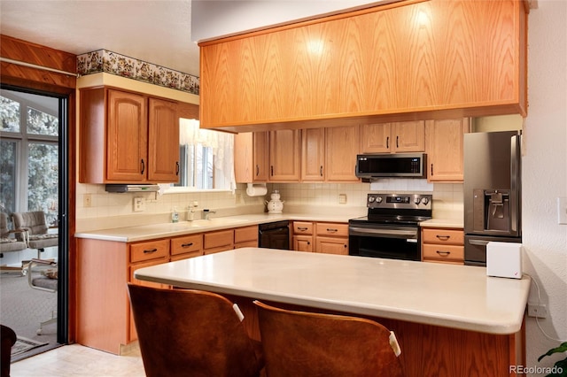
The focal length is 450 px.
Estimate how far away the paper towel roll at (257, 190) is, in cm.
553.9
